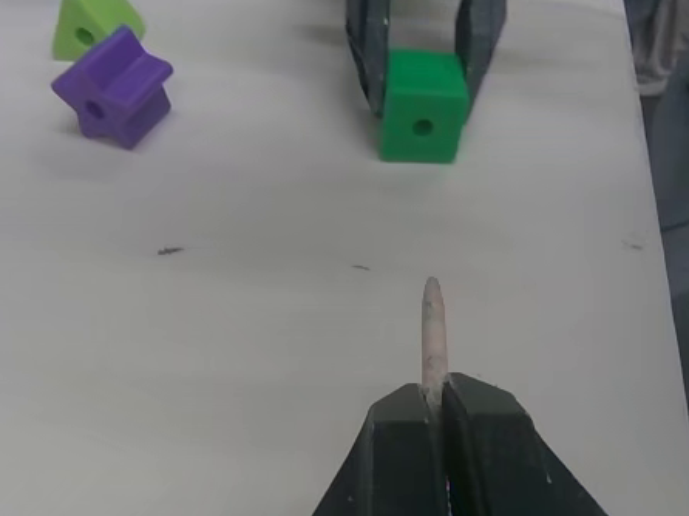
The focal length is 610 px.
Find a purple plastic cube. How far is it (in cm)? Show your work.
Pixel: (113, 87)
Edges: (80, 126), (154, 56)
Apparent size = sqrt((154 - 80)^2 + (126 - 56)^2) = 102 px
True size ≈ 3.7 cm
Depth = focal length * true size / apparent size = 610 * 3.7 / 102 = 22.1 cm
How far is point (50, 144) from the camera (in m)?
0.223
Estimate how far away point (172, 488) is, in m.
0.150
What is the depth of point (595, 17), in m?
0.301
